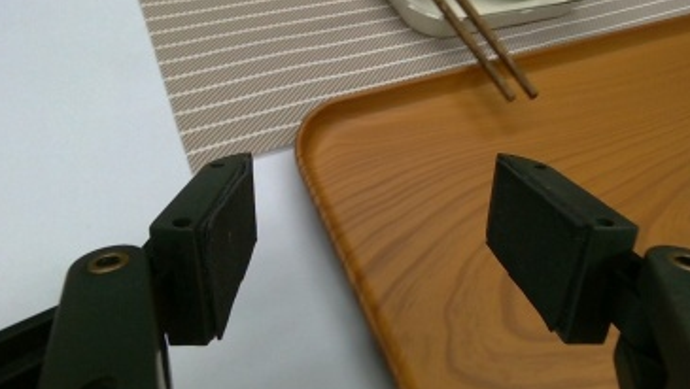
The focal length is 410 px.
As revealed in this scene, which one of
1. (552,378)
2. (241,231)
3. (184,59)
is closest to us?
(241,231)

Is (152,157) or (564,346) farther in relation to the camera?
(152,157)

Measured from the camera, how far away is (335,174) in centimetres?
18.9

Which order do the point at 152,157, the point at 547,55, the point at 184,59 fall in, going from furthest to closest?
the point at 547,55, the point at 184,59, the point at 152,157

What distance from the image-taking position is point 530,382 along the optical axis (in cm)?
15.0

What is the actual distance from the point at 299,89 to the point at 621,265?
0.175 metres

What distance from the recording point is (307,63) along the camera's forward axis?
226 millimetres

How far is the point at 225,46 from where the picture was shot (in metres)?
0.223

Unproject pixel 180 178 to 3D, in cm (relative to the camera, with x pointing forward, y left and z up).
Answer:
(17.8, 7.1, 0.7)

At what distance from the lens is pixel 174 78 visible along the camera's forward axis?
0.206 meters

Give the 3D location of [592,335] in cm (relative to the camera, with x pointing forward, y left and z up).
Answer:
(7.8, -4.7, -2.7)

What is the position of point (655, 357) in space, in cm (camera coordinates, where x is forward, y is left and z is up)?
(6.5, -4.9, -2.6)

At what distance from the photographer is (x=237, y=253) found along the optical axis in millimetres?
88

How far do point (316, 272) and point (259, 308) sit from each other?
1.02 inches

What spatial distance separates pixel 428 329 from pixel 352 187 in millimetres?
68

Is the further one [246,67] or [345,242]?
[246,67]

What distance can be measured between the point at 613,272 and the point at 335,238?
0.332ft

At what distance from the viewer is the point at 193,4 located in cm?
23.7

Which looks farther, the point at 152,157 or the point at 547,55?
the point at 547,55

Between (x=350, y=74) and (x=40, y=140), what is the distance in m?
0.151

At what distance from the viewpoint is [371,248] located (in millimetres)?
171

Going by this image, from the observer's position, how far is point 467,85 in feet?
0.740

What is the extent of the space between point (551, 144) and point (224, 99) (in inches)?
6.66
